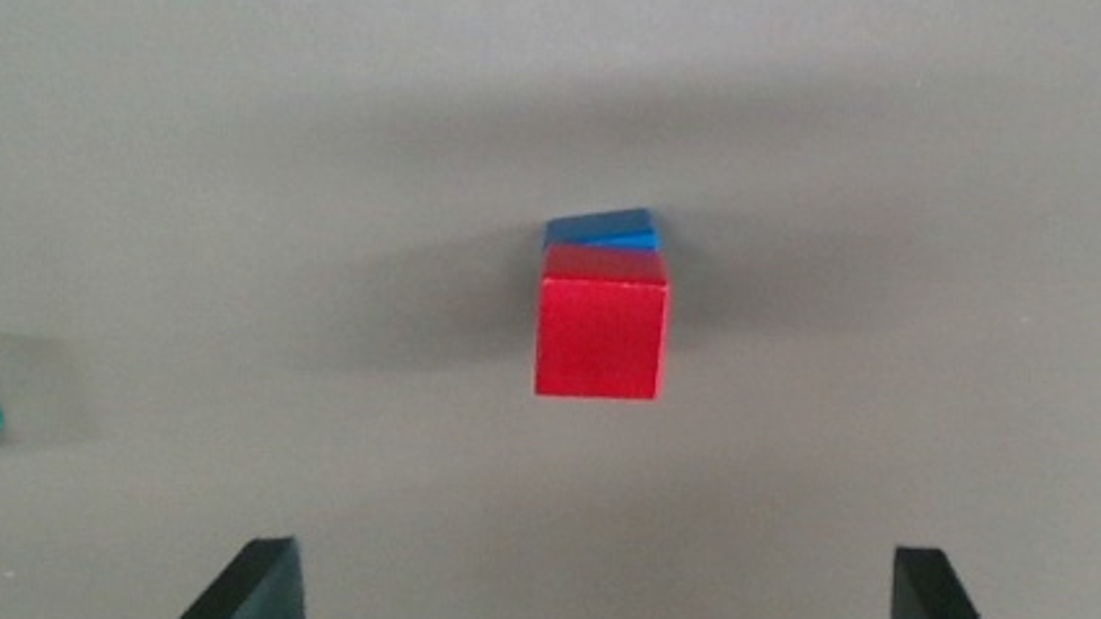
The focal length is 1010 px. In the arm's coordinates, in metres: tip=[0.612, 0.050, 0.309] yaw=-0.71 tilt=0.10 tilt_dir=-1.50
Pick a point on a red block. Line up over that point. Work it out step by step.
Red block: at (604, 299)
Spot straight below the gripper: (596, 207)
Gap right in the picture ≈ 0.002 m
Gap up in the picture ≈ -0.018 m
Picture right, in the arm's axes = (cos(yaw), sin(yaw)) = (cos(-0.71), sin(-0.71)) = (0.758, -0.652)
Picture up, in the arm's axes = (-sin(yaw), cos(yaw)) = (0.652, 0.758)
Move = gap right · picture right + gap up · picture up = 0.002 · (0.758, -0.652) + (-0.018) · (0.652, 0.758) = (-0.010, -0.015) m
New position = tip + move = (0.612, 0.050) + (-0.010, -0.015) = (0.602, 0.035) m
Distance to move = √((-0.010)² + (-0.015)²) = 0.018 m
Lined up to begin with (within 0.02 m)? 0.018 < 0.02, so yes
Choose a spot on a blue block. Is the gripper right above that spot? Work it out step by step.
Blue block: at (617, 229)
Spot straight below the gripper: (596, 207)
Gap right in the picture ≈ 0.010 m
Gap up in the picture ≈ -0.005 m
Picture right, in the arm's axes = (cos(yaw), sin(yaw)) = (cos(-0.71), sin(-0.71)) = (0.758, -0.652)
Picture up, in the arm's axes = (-sin(yaw), cos(yaw)) = (0.652, 0.758)
Move = gap right · picture right + gap up · picture up = 0.010 · (0.758, -0.652) + (-0.005) · (0.652, 0.758) = (0.004, -0.010) m
New position = tip + move = (0.612, 0.050) + (0.004, -0.010) = (0.616, 0.040) m
Distance to move = √(0.004² + (-0.010)²) = 0.011 m
Lined up (within 0.02 m)? 0.011 < 0.02, so yes
